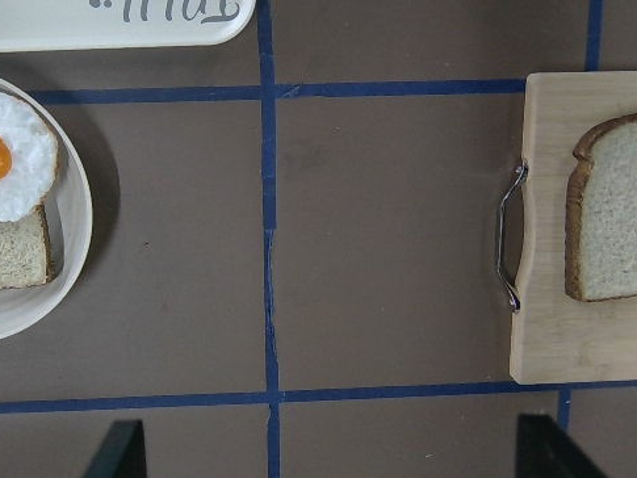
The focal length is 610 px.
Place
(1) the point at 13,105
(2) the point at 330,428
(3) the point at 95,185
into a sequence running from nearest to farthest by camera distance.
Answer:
(1) the point at 13,105, (3) the point at 95,185, (2) the point at 330,428

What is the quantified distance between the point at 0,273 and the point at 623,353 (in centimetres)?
48.0

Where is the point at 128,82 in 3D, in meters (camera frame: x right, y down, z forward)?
(-0.136, -0.112, 0.424)

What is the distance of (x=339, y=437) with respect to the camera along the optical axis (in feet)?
1.662

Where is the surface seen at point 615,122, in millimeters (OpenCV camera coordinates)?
(212, -84, 442)

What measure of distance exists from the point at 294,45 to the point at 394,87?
79 millimetres

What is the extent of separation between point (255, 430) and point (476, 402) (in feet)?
0.593

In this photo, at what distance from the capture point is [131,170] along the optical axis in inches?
17.31

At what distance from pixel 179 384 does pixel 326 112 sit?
24.1cm

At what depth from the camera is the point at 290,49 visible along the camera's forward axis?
428mm

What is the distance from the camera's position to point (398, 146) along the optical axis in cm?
45.3

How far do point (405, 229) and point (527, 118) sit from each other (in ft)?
0.394

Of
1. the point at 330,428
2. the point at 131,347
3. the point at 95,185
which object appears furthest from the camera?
the point at 330,428

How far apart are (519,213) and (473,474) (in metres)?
0.224

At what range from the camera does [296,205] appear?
45.6cm

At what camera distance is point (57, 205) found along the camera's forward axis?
44.1 centimetres

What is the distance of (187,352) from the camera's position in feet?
1.564

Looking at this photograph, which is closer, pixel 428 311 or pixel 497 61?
pixel 497 61

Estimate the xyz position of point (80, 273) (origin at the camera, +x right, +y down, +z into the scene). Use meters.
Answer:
(-0.181, 0.027, 0.456)

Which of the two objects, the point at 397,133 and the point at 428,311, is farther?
the point at 428,311

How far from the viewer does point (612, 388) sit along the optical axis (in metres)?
0.519

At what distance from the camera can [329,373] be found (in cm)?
49.2
